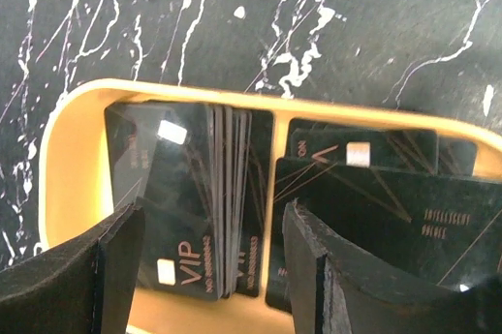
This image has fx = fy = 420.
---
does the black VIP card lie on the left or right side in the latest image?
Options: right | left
right
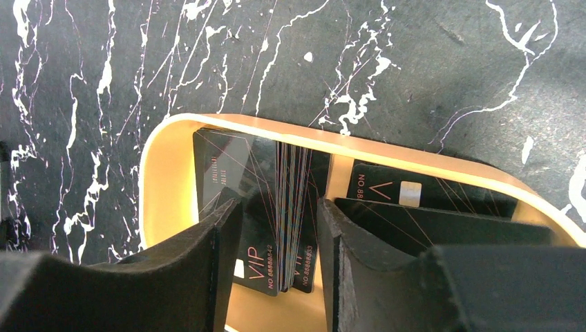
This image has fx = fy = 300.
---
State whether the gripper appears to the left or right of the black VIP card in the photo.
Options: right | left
left
